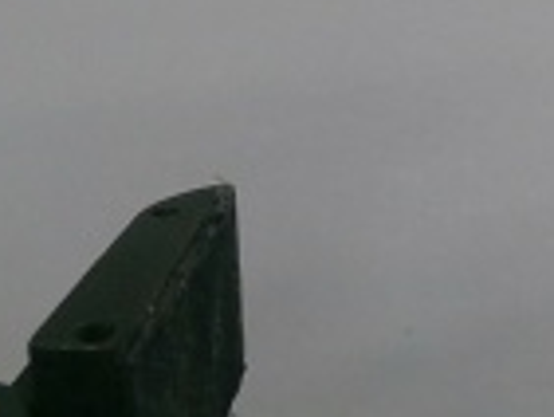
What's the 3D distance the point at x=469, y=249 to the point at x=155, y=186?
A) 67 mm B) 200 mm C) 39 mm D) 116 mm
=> A)
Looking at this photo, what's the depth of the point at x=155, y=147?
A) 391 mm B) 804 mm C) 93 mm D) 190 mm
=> D)
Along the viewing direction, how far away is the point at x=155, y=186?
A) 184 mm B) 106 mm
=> A)
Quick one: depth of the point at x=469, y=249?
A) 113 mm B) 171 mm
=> B)
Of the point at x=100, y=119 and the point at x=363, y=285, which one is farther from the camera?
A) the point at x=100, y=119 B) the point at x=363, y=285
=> A)
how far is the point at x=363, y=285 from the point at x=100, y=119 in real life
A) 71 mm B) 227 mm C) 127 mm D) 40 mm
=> A)
